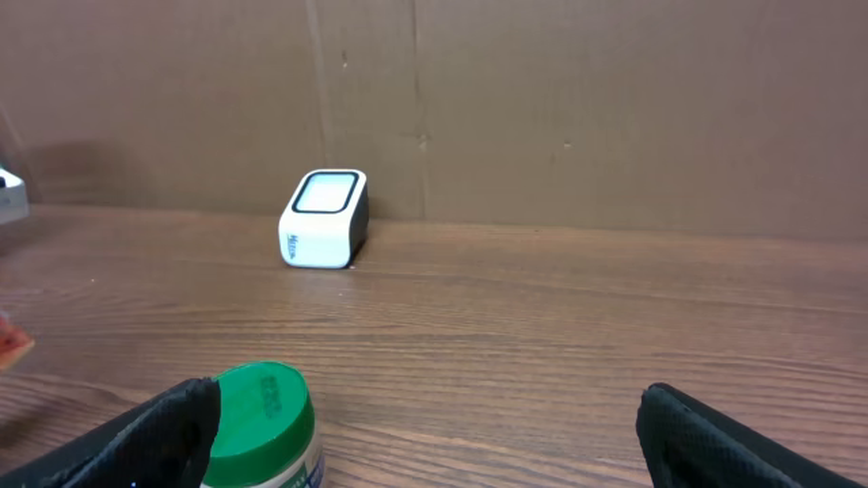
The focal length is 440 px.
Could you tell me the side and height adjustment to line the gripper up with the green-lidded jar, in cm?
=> Left by 8.0 cm, down by 10.9 cm
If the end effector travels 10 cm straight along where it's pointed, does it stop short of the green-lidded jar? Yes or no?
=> No
